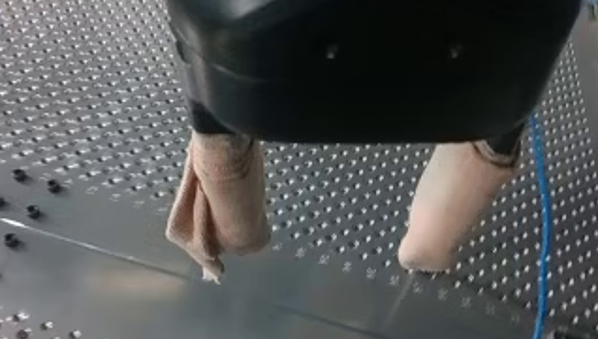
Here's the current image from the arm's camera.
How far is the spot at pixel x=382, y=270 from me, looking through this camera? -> roughly 0.47 m
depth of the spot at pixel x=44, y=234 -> roughly 0.44 m
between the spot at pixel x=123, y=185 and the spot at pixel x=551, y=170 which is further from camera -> the spot at pixel x=551, y=170
